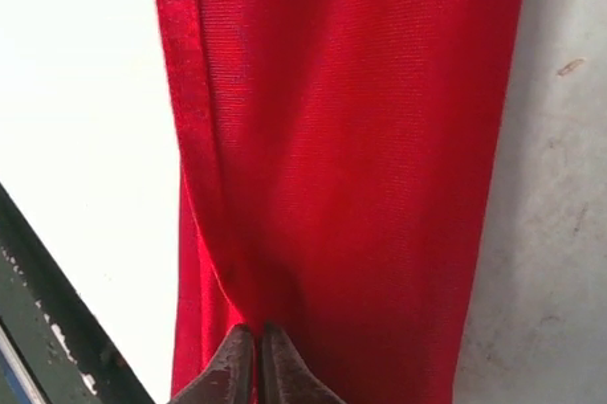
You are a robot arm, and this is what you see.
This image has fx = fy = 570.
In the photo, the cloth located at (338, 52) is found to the right of the gripper.
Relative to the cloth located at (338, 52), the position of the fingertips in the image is lower.
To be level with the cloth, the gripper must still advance 2.9 cm.
